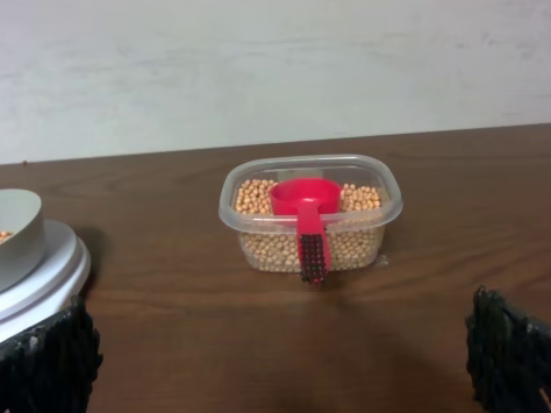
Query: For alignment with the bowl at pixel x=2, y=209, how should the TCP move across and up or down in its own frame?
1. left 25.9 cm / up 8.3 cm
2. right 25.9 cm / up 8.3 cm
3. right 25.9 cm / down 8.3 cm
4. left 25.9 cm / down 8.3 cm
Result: 4. left 25.9 cm / down 8.3 cm
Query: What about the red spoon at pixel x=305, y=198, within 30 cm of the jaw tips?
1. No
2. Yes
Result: 2. Yes
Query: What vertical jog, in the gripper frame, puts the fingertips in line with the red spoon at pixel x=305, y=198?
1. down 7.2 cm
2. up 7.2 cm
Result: 1. down 7.2 cm
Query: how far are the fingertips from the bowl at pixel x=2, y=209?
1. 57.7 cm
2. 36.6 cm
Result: 2. 36.6 cm
